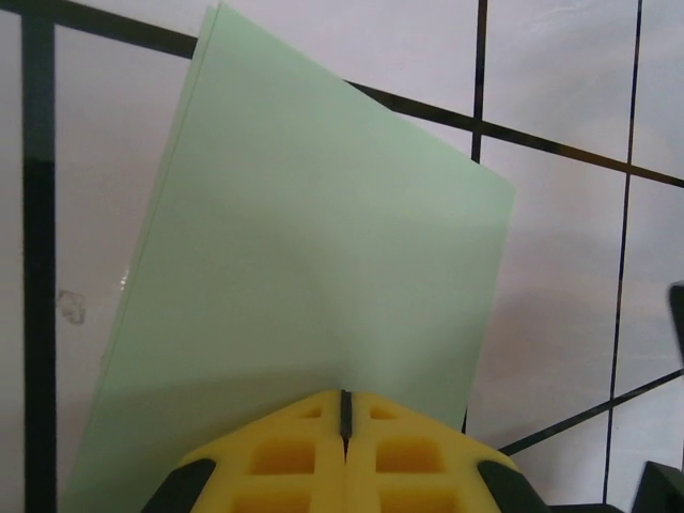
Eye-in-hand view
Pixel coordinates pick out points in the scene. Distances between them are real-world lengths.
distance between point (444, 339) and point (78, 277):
9 cm
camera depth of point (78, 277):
7 cm
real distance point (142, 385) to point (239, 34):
7 cm
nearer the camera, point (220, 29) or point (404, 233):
point (220, 29)
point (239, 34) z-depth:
8 cm
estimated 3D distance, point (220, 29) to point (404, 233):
6 cm
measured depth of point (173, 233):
7 cm
